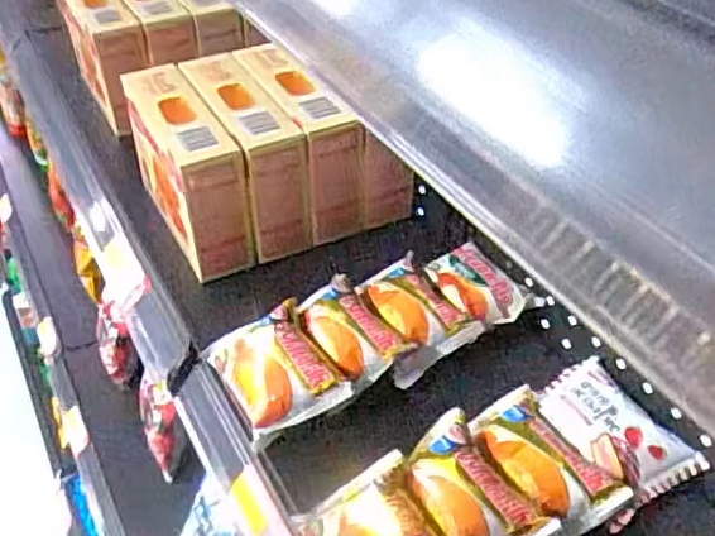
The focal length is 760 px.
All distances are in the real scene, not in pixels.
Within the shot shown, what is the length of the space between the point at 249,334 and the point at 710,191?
0.31 m

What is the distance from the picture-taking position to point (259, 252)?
0.66 meters

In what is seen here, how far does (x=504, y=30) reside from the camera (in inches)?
13.57

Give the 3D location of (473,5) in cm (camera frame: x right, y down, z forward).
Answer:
(5.0, -11.2, 32.6)

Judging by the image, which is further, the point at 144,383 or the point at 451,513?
the point at 144,383

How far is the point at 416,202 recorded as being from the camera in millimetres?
685

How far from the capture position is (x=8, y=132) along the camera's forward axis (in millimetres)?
1802

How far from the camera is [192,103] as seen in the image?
2.090 feet

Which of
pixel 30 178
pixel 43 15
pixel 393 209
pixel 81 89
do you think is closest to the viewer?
pixel 393 209

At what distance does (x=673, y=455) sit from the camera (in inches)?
18.88

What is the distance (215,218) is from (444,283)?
190 millimetres

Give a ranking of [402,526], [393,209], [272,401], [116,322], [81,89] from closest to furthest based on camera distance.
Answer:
1. [402,526]
2. [272,401]
3. [393,209]
4. [81,89]
5. [116,322]

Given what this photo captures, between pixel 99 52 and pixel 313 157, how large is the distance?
28.6 cm

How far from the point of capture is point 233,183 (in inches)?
23.54

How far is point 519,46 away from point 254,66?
1.171 ft

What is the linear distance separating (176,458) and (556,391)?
0.72m

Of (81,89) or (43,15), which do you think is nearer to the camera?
(81,89)

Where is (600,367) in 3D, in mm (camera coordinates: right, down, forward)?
(170, 69, 532)

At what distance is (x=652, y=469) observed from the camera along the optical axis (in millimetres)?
478

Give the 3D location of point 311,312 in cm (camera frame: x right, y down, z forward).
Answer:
(-3.4, 3.3, 56.1)

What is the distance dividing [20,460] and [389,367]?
6.439 feet

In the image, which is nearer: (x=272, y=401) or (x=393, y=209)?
(x=272, y=401)

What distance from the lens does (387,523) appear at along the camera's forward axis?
42.5 cm
